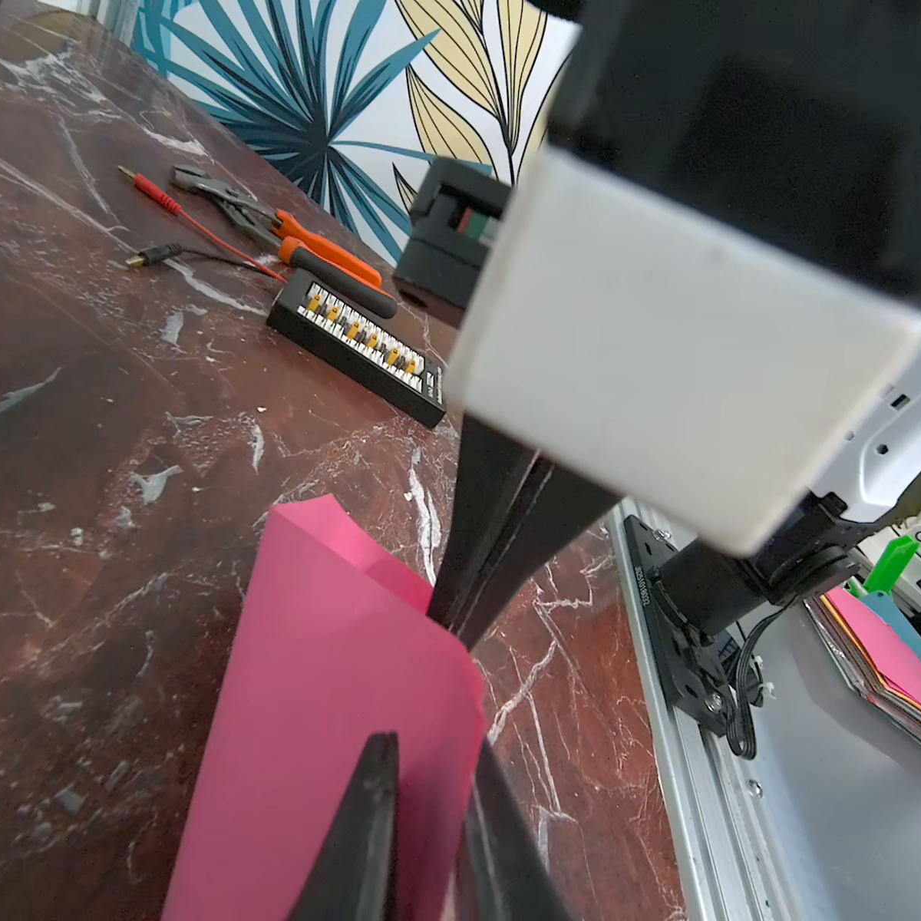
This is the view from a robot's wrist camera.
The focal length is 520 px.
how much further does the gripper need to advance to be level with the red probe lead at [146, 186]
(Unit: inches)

around 13.9 in

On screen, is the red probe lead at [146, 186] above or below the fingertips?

above

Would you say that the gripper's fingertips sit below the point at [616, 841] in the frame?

no

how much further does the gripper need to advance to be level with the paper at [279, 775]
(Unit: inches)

around 0.4 in

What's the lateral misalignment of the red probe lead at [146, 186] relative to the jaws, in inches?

7.9 in to the left

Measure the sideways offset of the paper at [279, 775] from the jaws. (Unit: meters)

0.033 m to the left

